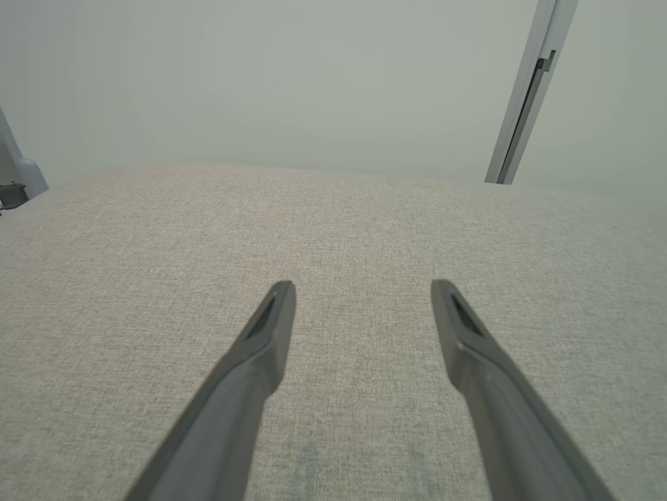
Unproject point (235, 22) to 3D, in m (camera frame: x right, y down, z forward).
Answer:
(-0.161, -0.377, 0.591)

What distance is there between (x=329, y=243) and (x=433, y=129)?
0.49 m

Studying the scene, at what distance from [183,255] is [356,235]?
135mm

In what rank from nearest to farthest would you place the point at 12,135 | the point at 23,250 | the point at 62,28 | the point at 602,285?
1. the point at 602,285
2. the point at 23,250
3. the point at 62,28
4. the point at 12,135

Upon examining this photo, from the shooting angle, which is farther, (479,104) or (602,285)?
(479,104)

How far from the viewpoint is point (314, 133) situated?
2.252 ft

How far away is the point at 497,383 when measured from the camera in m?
0.06

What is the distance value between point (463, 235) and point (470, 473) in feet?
0.65

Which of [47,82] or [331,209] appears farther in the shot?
[47,82]

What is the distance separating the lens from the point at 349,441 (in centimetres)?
15.5

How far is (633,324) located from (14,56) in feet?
3.16

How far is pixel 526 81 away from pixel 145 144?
2.461ft

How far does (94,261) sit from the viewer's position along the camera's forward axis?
0.27 m

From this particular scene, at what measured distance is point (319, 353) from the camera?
0.19 meters

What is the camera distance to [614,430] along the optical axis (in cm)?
15.2

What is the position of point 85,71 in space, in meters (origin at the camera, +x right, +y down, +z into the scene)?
(-0.440, -0.319, 0.649)

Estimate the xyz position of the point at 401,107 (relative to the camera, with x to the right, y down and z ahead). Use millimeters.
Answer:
(129, -271, 646)

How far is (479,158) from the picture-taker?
0.69 meters

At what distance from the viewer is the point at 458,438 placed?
154 mm

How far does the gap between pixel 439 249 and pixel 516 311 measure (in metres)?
0.08

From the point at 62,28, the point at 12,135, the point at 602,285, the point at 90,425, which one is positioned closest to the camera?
the point at 90,425

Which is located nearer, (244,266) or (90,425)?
(90,425)

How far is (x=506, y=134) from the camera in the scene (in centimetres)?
66.3
